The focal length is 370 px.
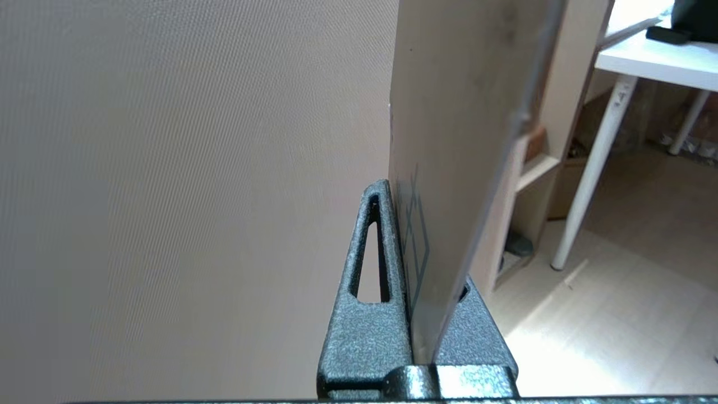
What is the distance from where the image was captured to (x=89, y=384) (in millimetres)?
197

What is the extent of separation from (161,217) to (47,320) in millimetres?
69

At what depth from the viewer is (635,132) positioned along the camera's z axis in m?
1.626

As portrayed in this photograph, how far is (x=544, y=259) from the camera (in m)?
1.289

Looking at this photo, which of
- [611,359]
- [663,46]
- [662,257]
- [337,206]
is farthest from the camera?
[662,257]

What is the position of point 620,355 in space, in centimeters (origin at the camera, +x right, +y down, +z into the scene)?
(72.9, 41.0, 101.6)

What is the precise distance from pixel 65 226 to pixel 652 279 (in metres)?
1.526

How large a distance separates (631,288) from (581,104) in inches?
26.30

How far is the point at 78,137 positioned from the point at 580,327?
1281 mm

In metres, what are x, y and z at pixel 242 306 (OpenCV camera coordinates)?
(-0.077, 0.063, 0.235)

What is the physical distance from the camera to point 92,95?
0.451ft

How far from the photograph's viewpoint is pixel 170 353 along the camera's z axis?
219 mm

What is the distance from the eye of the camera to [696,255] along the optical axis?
4.140 ft

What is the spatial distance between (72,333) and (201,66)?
5.73 inches

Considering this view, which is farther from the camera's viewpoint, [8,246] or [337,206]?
[337,206]

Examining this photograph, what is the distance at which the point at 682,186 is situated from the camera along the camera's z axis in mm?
1529

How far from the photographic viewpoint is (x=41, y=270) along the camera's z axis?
0.156 meters

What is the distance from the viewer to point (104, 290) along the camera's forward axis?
0.582ft

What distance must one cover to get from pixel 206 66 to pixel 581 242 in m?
1.481

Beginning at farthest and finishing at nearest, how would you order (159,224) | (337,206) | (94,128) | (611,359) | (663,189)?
(663,189) > (611,359) > (337,206) > (159,224) > (94,128)

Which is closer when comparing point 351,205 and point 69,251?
point 69,251

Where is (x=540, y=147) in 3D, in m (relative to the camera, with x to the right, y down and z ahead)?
(0.512, -0.177, 1.032)

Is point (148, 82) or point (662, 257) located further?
point (662, 257)
